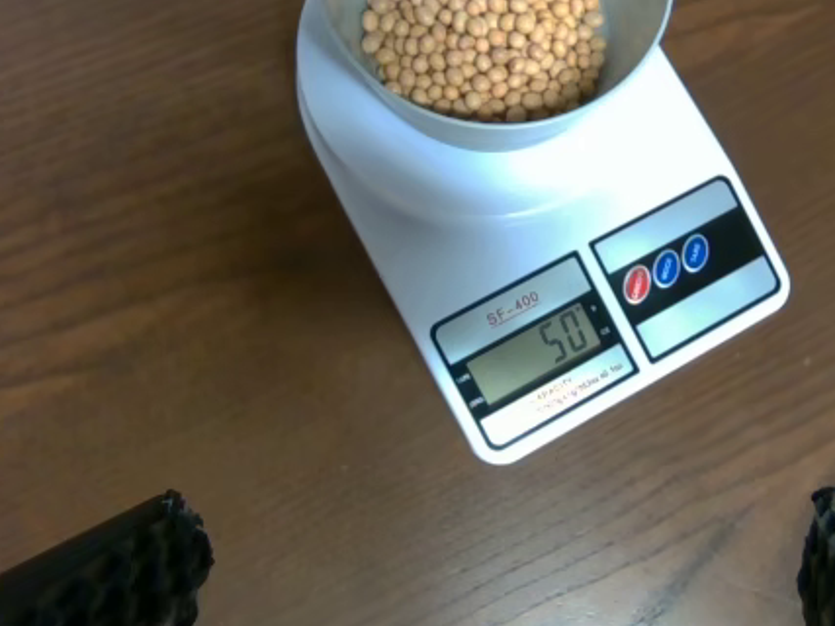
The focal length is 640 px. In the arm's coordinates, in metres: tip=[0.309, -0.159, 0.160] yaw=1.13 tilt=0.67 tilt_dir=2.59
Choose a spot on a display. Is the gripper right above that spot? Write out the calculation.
Display: at (554, 345)
Where the gripper would land: (469, 485)
Error right in the picture ≈ 0.031 m
Error up in the picture ≈ 0.056 m
Picture right, in the arm's axes = (cos(yaw), sin(yaw)) = (cos(1.13), sin(1.13)) = (0.427, 0.904)
Picture up, in the arm's axes = (-sin(yaw), cos(yaw)) = (-0.904, 0.427)
Move = error right × picture right + error up × picture up = 0.031 × (0.427, 0.904) + 0.056 × (-0.904, 0.427) = (-0.037, 0.052) m
Goal = tip + move = (0.309, -0.159) + (-0.037, 0.052) = (0.272, -0.107) m
Distance to move = √((-0.037)² + 0.052²) = 0.064 m
Lined up (within 0.02 m)? 0.064 ≥ 0.02, so no
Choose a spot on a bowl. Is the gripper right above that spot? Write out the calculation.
Bowl: at (642, 14)
Where the gripper would land: (469, 485)
Error right in the picture ≈ 0.055 m
Error up in the picture ≈ 0.166 m
Picture right, in the arm's axes = (cos(yaw), sin(yaw)) = (cos(1.13), sin(1.13)) = (0.427, 0.904)
Picture up, in the arm's axes = (-sin(yaw), cos(yaw)) = (-0.904, 0.427)
Move = error right × picture right + error up × picture up = 0.055 × (0.427, 0.904) + 0.166 × (-0.904, 0.427) = (-0.127, 0.121) m
Goal = tip + move = (0.309, -0.159) + (-0.127, 0.121) = (0.182, -0.038) m
Distance to move = √((-0.127)² + 0.121²) = 0.175 m
Lined up (within 0.02 m)? 0.175 ≥ 0.02, so no
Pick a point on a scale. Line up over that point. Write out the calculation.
Scale: at (575, 259)
Where the gripper would land: (469, 485)
Error right in the picture ≈ 0.040 m
Error up in the picture ≈ 0.089 m
Picture right, in the arm's axes = (cos(yaw), sin(yaw)) = (cos(1.13), sin(1.13)) = (0.427, 0.904)
Picture up, in the arm's axes = (-sin(yaw), cos(yaw)) = (-0.904, 0.427)
Move = error right × picture right + error up × picture up = 0.040 × (0.427, 0.904) + 0.089 × (-0.904, 0.427) = (-0.063, 0.074) m
Goal = tip + move = (0.309, -0.159) + (-0.063, 0.074) = (0.246, -0.085) m
Distance to move = √((-0.063)² + 0.074²) = 0.097 m
Lined up to begin with (within 0.02 m)? 0.097 ≥ 0.02, so no
